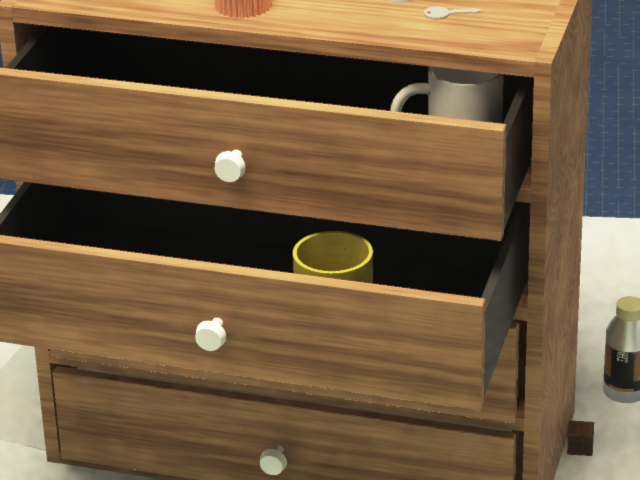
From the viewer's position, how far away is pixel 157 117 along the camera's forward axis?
2.012 meters

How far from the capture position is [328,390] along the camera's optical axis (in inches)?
87.72

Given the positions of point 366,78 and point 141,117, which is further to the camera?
point 366,78

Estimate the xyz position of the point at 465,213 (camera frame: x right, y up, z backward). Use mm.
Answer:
(128, 23, -1976)

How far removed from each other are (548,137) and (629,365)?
0.485 metres

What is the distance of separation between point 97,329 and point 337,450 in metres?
0.329

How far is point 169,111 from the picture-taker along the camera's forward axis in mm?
2005

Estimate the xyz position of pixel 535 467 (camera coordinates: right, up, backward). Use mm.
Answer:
(213, -224, -2222)

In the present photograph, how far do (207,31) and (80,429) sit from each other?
1.638 ft

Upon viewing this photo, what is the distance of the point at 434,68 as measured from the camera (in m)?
2.073

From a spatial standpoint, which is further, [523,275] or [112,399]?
[112,399]

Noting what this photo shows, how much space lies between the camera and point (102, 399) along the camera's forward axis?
2.314 metres

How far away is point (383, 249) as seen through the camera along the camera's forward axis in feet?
7.206

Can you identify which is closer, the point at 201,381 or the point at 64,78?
the point at 64,78

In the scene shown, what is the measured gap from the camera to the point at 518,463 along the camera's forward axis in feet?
7.417

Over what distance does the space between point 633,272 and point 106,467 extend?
702 mm

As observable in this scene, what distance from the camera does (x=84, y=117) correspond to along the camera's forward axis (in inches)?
80.05
